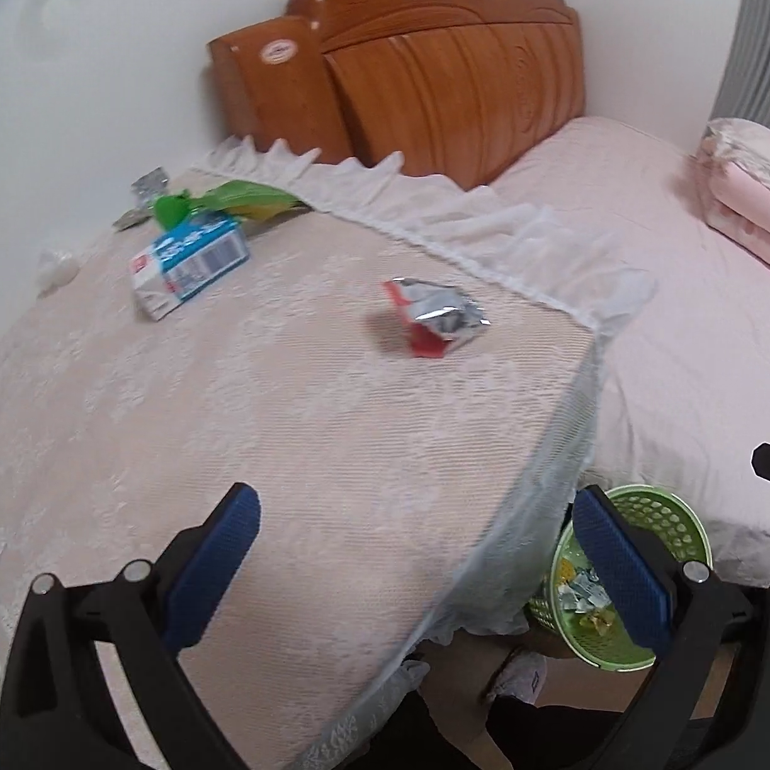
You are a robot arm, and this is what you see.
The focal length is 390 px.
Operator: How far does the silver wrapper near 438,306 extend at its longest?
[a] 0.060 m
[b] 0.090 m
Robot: [a]
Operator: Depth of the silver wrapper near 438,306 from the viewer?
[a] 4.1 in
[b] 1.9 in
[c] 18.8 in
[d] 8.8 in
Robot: [d]
